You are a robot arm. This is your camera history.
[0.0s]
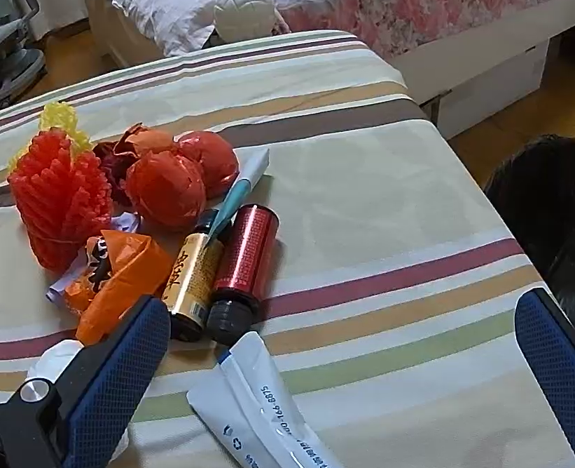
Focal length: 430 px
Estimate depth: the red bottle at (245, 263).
around 202 mm
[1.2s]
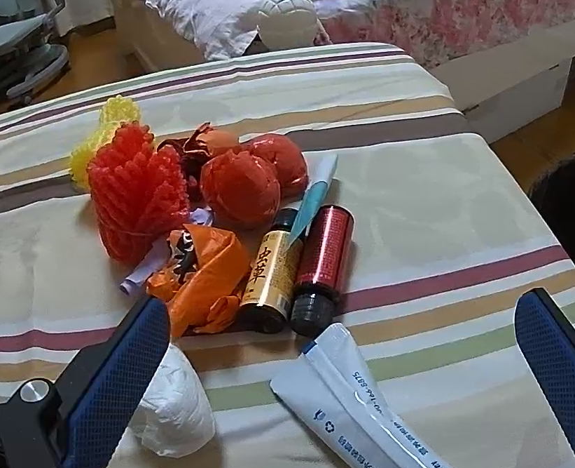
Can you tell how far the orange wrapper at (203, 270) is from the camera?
around 198 mm
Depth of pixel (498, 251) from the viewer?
around 230 mm
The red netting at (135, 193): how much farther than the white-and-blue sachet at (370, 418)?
around 61 mm
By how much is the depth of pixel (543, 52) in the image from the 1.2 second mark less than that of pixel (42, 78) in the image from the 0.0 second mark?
936 mm
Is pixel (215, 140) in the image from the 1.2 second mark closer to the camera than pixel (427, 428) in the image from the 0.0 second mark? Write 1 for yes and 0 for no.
0
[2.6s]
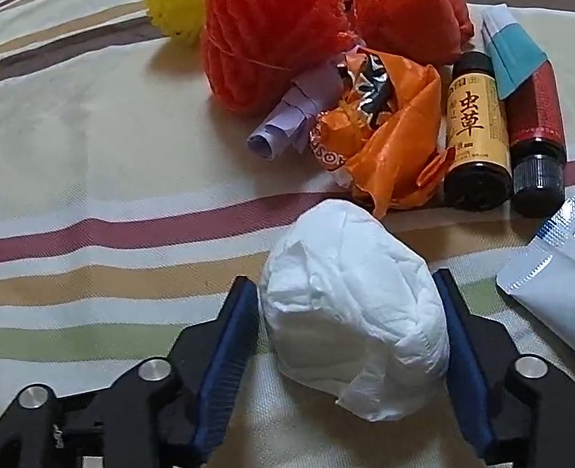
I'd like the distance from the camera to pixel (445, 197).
around 137 mm
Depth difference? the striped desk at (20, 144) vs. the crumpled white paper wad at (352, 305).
around 99 mm
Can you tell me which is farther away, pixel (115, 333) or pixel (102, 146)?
pixel (102, 146)
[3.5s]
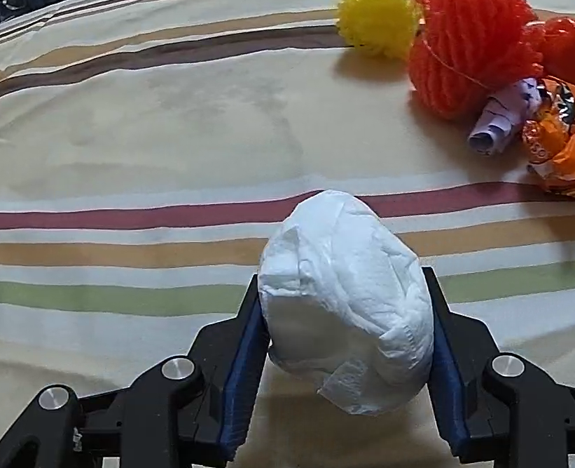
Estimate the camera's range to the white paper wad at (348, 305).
around 84 mm
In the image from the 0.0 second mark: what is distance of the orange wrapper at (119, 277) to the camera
around 186 mm
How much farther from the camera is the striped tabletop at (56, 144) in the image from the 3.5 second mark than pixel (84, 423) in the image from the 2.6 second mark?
157 mm
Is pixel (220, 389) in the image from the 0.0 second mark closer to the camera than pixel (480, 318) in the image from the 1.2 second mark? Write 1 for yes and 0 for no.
1
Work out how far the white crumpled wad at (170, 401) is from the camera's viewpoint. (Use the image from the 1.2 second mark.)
around 153 mm
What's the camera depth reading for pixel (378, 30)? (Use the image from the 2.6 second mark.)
around 160 mm
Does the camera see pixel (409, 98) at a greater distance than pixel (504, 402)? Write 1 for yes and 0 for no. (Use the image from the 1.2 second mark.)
1
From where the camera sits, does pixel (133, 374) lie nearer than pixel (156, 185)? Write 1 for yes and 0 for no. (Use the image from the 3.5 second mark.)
1
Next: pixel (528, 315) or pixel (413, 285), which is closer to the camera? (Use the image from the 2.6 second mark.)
pixel (413, 285)
